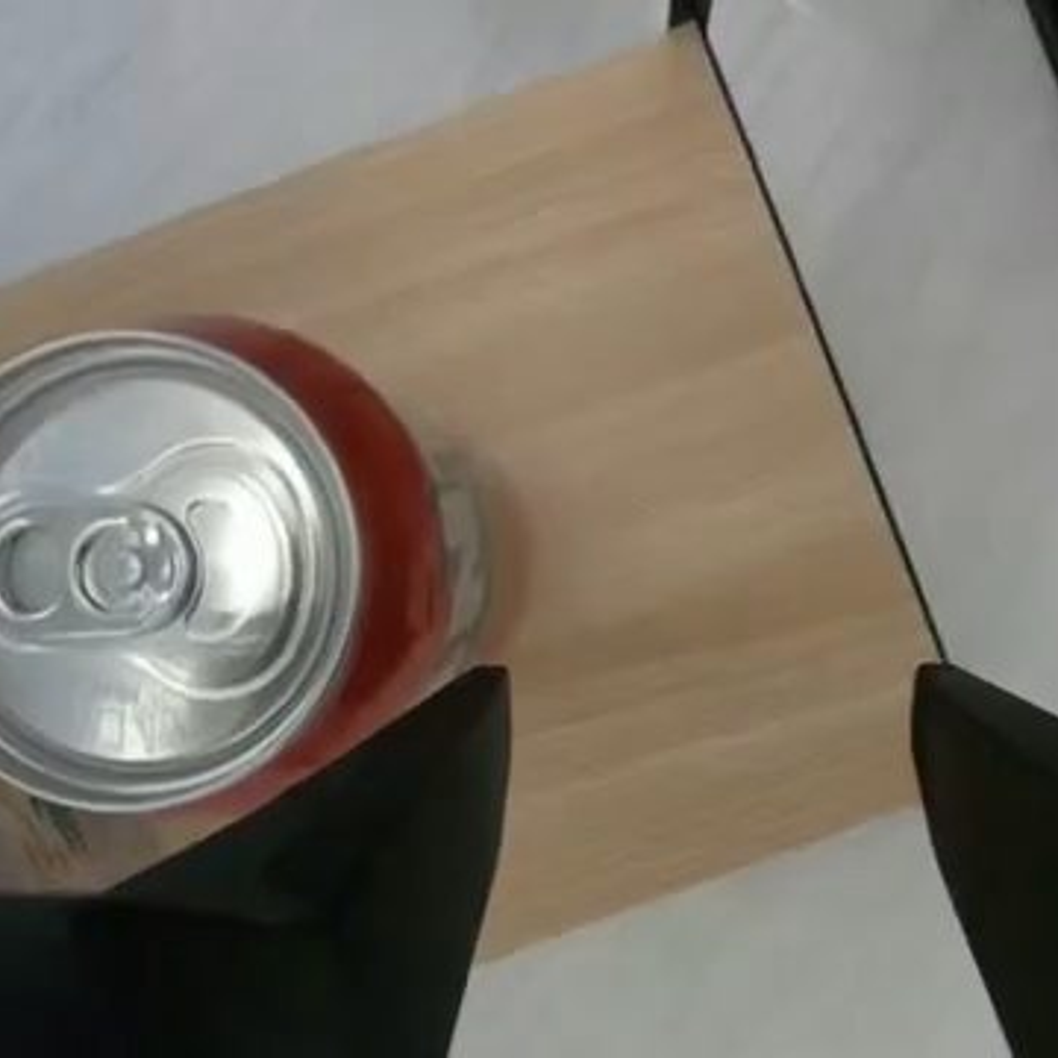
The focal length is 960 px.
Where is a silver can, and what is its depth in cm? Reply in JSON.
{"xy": [127, 539], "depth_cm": 10.8}
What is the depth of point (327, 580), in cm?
10.8
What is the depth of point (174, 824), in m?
0.223
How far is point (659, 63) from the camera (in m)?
0.223
